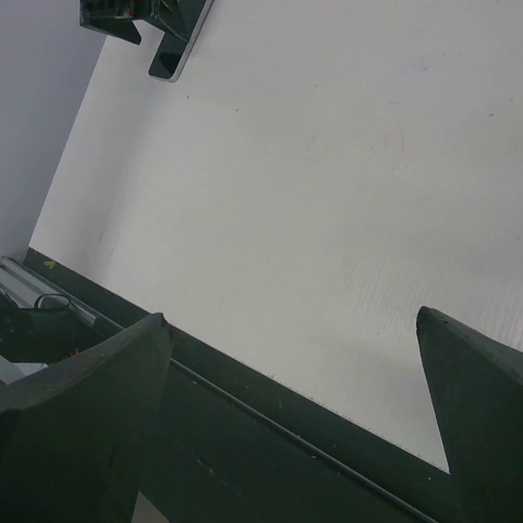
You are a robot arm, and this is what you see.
1. What distance lies between the black strip at (416, 482) and the tips of the gripper? Reply in plain English.
I estimate 211 millimeters.
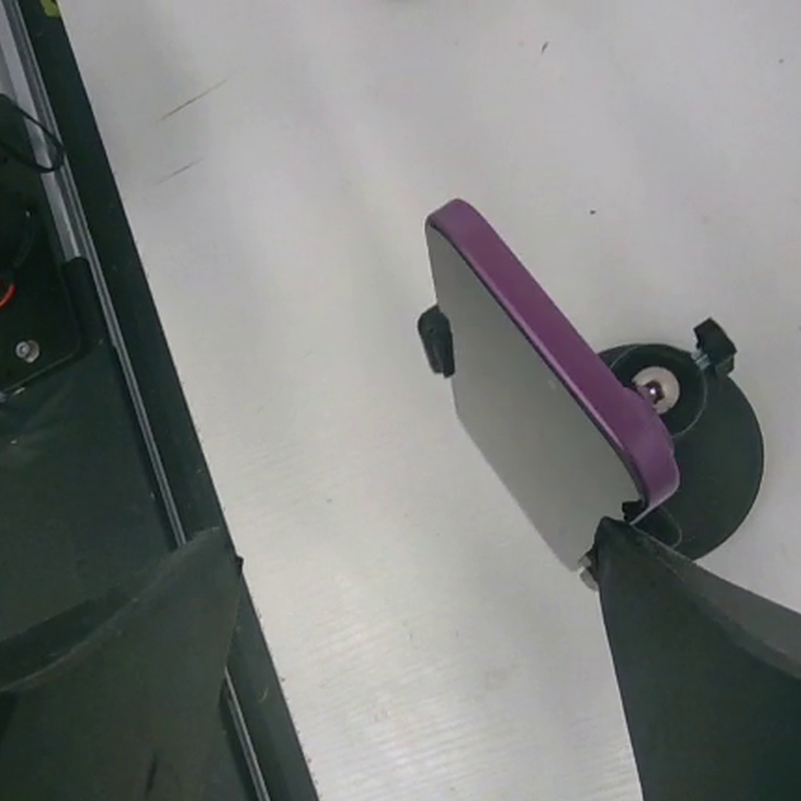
2. What distance lies between the phone and the tips of the gripper? Reply in plain English.
I estimate 38 millimeters.
